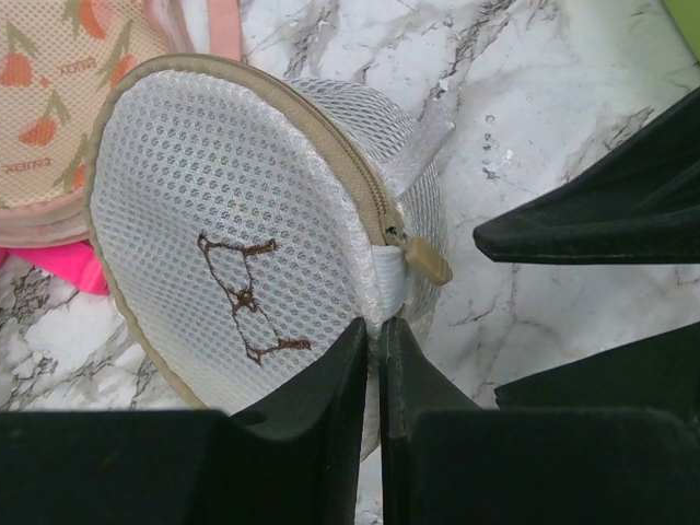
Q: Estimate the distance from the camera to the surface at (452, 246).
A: ~285 mm
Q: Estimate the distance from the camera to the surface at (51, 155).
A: ~293 mm
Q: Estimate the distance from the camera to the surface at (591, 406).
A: ~119 mm
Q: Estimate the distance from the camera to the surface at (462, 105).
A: ~296 mm
